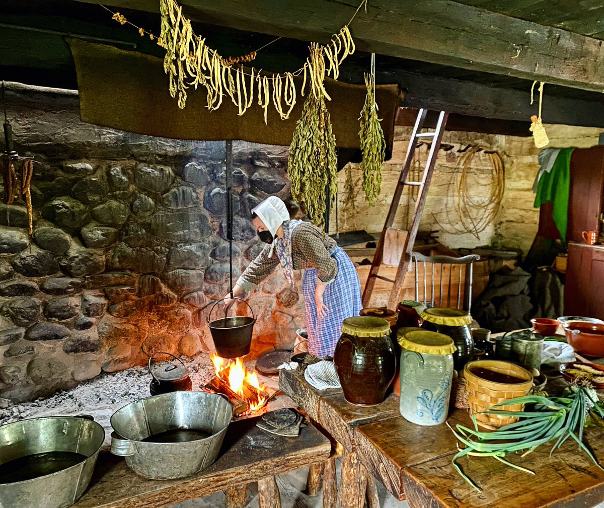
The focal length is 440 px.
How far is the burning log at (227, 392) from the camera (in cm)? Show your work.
Opposite edges: (210, 380), (245, 412)
Actual size ≈ 34.8 cm
Size in the image = √((245 - 210)² + (412 - 380)²) = 47 px
Depth = focal length × actual size / size in the image = 440 × 34.8 / 47 = 325.8 cm
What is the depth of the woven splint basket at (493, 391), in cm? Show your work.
Opposite edges: (465, 384), (533, 384)
Actual size ≈ 22.2 cm
Size in the image = 533 - 465 = 68 px
Depth = focal length × actual size / size in the image = 440 × 22.2 / 68 = 143.6 cm
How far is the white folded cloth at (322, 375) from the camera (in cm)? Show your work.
Opposite edges: (304, 376), (338, 376)
Actual size ≈ 15.0 cm
Size in the image = 338 - 304 = 34 px
Depth = focal length × actual size / size in the image = 440 × 15.0 / 34 = 194.1 cm
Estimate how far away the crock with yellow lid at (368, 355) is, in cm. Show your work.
Opposite edges: (363, 316), (363, 406)
Actual size ≈ 33.2 cm
Size in the image = 406 - 316 = 90 px
Depth = focal length × actual size / size in the image = 440 × 33.2 / 90 = 162.3 cm
